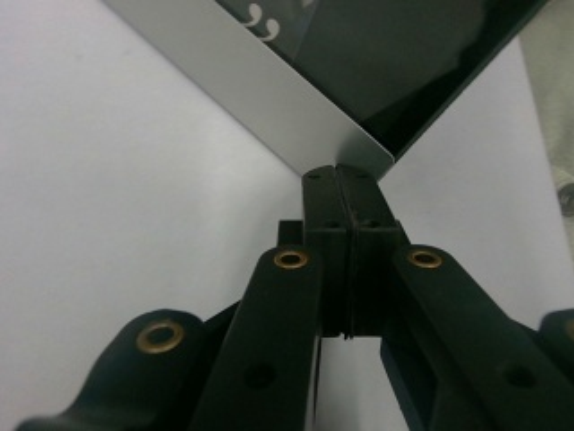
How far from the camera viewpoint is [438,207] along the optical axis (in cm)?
12.2

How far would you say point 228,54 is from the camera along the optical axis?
99mm

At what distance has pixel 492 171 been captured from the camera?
0.129m

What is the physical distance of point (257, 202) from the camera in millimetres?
108

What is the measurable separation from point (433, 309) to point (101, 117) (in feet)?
0.341

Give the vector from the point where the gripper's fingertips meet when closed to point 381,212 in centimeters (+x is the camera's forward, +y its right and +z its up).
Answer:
(-2.5, 0.9, -0.4)

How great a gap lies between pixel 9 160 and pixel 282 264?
0.279 feet

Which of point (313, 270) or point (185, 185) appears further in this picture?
point (185, 185)

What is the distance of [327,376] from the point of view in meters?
0.101

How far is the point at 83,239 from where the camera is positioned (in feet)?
0.341

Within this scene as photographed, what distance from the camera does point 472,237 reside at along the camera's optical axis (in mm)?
120

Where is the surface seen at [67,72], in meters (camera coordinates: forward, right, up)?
(0.118, -0.065, 0.042)

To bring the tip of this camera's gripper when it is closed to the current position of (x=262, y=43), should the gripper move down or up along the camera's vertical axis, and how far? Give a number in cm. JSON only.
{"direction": "up", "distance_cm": 3.6}

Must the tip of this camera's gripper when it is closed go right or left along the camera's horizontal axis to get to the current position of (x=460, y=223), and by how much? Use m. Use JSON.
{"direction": "right", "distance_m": 0.044}

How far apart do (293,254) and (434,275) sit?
1.02 inches

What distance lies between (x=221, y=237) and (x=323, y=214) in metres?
0.038

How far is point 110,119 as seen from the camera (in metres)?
0.115

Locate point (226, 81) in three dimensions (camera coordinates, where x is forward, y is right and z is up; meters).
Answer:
(0.105, -0.016, 0.036)

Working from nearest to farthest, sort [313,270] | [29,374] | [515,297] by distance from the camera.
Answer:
[313,270]
[29,374]
[515,297]

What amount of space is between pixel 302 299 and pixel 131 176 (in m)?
0.070

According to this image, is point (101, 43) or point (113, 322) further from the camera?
point (101, 43)

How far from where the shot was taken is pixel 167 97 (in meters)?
0.120

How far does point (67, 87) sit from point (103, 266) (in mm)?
55

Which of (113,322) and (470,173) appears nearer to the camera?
(113,322)

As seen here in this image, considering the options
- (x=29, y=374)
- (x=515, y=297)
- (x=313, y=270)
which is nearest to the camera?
(x=313, y=270)

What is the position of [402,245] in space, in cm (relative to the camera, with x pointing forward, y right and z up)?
(7.9, 2.4, -0.6)

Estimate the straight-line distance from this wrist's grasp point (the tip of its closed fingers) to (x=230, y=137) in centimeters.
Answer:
3.5
